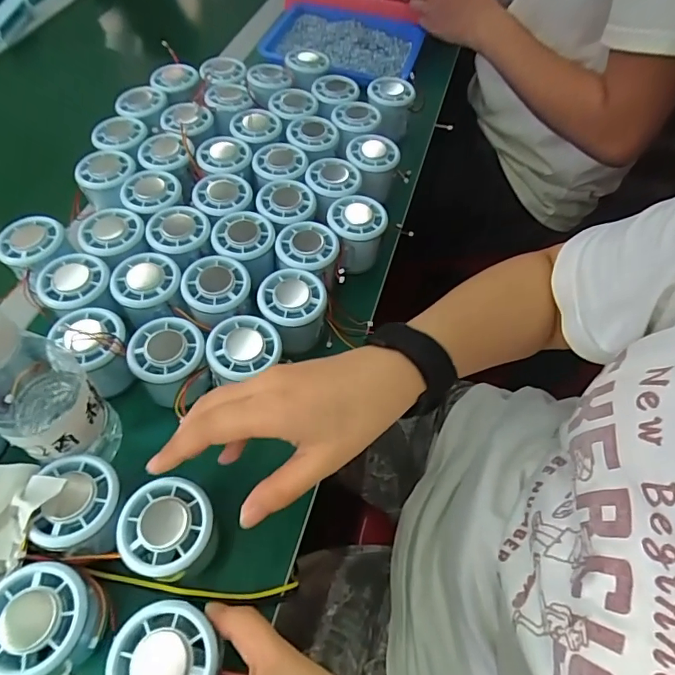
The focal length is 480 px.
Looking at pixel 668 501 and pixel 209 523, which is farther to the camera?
pixel 209 523

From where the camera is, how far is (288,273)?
16.04 inches

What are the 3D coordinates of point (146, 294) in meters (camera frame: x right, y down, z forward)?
(-0.160, -0.037, 0.389)

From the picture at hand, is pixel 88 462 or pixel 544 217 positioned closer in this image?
pixel 88 462

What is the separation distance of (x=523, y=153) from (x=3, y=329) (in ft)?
2.44

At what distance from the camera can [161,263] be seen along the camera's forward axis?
0.40 m

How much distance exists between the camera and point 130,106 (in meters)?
0.51

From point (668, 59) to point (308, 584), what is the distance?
0.67 meters

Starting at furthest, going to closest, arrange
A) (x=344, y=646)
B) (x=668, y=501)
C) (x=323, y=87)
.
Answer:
(x=323, y=87), (x=344, y=646), (x=668, y=501)

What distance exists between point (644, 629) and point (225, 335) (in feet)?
0.99

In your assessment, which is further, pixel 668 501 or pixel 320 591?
pixel 320 591

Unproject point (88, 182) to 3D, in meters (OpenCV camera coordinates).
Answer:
(-0.243, -0.151, 0.448)

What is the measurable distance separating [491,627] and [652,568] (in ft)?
0.62

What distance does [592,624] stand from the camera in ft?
0.84

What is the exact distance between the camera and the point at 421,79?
722 millimetres

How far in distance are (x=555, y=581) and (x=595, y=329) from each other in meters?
0.17

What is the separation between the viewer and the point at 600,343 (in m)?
0.35

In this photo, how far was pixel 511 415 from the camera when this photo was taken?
0.48 m

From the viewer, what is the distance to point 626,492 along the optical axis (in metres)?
0.27

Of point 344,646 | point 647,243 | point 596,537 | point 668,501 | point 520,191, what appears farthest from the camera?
point 520,191

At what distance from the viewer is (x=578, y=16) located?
597 millimetres

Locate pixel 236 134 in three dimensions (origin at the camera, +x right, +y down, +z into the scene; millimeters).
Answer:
(-109, -219, 500)

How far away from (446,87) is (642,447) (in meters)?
0.66
